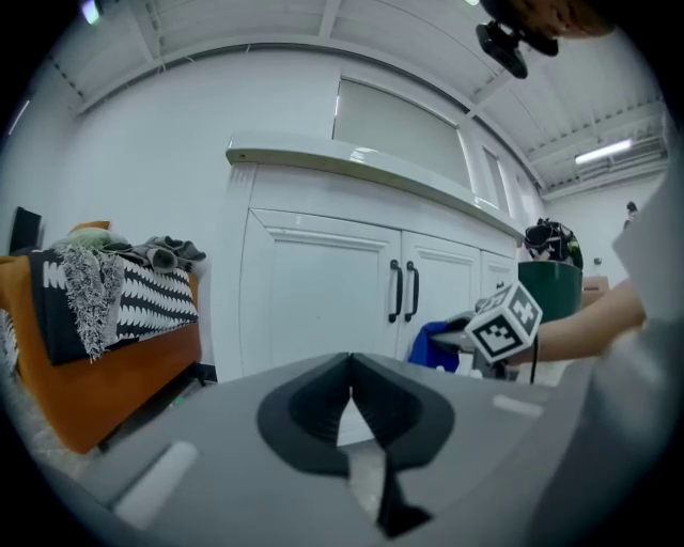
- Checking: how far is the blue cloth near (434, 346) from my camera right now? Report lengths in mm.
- It's about 275 mm away.
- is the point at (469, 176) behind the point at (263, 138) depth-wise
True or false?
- True
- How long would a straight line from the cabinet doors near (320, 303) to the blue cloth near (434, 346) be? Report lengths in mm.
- 235 mm or so.
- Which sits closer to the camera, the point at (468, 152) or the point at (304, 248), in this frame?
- The point at (304, 248) is nearer.
